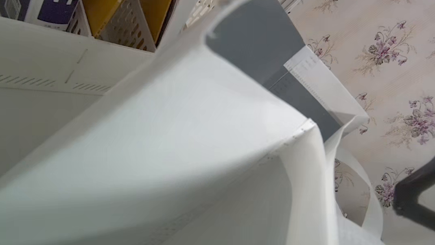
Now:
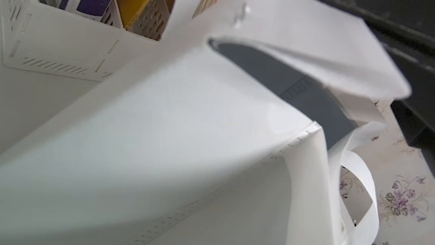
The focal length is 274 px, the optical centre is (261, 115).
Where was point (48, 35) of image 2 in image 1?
[6, 48]
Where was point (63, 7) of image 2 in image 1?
[22, 16]
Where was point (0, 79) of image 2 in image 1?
out of view
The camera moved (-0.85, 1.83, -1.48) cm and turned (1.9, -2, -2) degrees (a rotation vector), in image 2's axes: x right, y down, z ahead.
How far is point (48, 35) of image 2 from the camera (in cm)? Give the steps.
Same point in image 1: (6, 48)
Lens distortion: small, but non-square pixels can throw off triangulation
Estimated depth ≈ 27.2 cm
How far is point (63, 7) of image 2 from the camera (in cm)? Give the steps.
Same point in image 1: (22, 16)
Lens distortion: small, but non-square pixels can throw off triangulation
Estimated depth ≈ 29.7 cm
